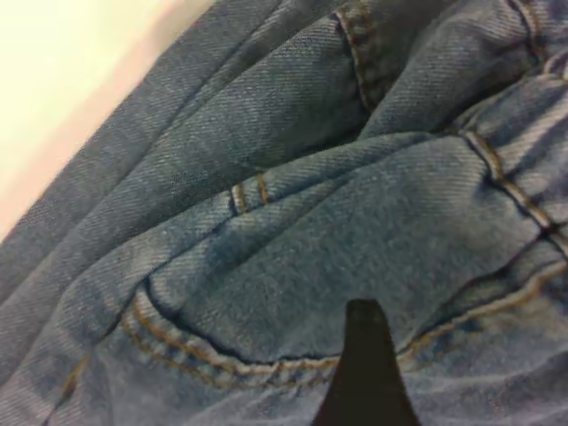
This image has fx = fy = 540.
1. Estimate how far from the lens the point at (x=345, y=355) is. Answer in inches. No need to be exact. Tell me briefly.
Around 4 in.
2. Estimate how far from the lens the point at (x=60, y=109) is. Answer in inches. No need to be exact. Tell me briefly.
Around 7 in.
3. Estimate how far from the lens the point at (x=17, y=96) is. Answer in inches. No need to be exact. Tell me briefly.
Around 7 in.
4. Estimate how far from the lens the point at (x=390, y=391) is. Answer in inches. No need to be exact. Tell me briefly.
Around 3 in.
5. Estimate how far from the lens the point at (x=339, y=380) is. Answer in inches. No need to be exact. Tell me briefly.
Around 4 in.
